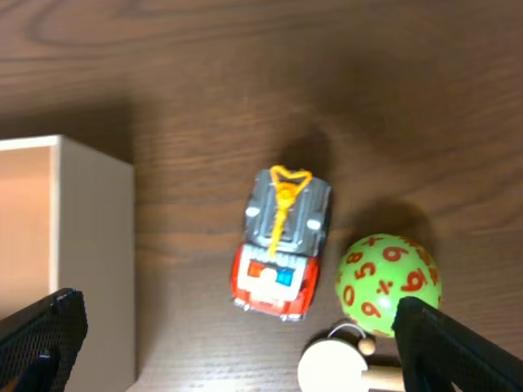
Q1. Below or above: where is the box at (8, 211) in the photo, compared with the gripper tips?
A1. Above

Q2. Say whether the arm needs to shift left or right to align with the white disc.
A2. Right

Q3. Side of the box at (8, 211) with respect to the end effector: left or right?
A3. Left

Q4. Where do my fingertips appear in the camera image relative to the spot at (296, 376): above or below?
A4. Above

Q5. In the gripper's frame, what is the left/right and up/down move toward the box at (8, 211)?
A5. 22.0 cm left; 9.1 cm down

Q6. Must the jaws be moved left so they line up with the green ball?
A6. No

